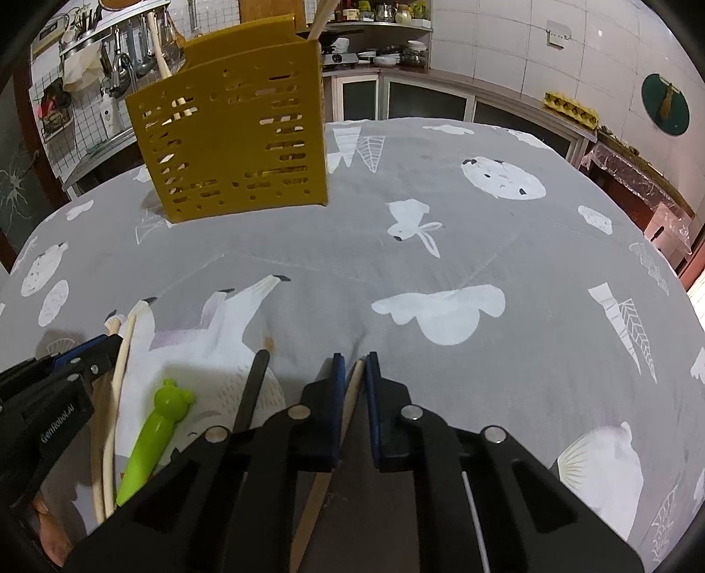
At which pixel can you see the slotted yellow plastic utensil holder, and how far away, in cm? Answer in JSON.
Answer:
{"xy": [233, 141], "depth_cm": 16.2}

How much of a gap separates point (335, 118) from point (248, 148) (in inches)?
48.62

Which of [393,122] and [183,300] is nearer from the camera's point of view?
[183,300]

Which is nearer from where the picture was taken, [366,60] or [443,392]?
[443,392]

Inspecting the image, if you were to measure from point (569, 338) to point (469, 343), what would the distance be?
0.247 ft

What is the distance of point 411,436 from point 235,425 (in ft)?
0.266

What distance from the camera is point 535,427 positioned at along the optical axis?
0.327 ft

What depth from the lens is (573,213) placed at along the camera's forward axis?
21.7 centimetres

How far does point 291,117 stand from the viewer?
0.156 meters

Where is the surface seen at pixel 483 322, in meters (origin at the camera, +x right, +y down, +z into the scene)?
(0.072, 0.018, 0.139)

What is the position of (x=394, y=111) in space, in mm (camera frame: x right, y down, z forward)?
(220, -974, 1244)

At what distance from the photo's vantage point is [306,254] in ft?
0.569

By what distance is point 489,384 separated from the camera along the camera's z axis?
0.384 feet

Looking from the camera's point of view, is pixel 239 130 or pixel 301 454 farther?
pixel 239 130

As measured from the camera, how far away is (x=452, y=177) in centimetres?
23.9

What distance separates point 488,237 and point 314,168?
14.1 cm

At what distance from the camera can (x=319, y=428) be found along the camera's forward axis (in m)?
0.076

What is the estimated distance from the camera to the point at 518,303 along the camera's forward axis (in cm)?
14.7
